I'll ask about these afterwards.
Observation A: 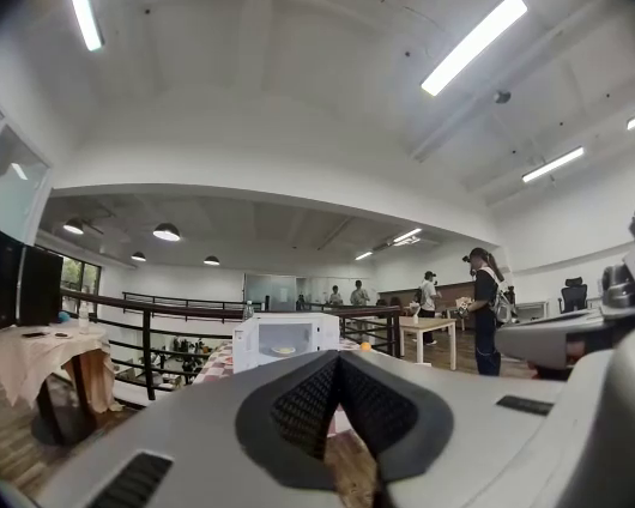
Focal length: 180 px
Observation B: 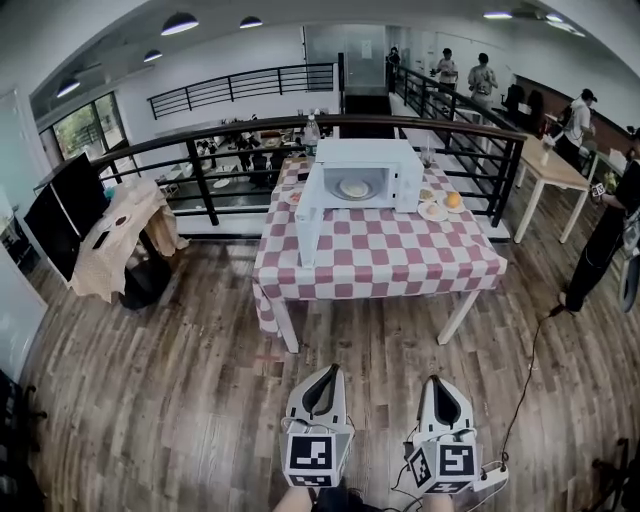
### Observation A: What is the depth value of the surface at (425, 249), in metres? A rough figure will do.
5.2

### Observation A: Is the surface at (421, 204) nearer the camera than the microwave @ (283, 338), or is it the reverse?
microwave @ (283, 338)

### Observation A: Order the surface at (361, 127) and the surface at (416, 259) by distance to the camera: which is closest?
surface at (361, 127)

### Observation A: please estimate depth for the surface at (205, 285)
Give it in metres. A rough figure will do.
4.5

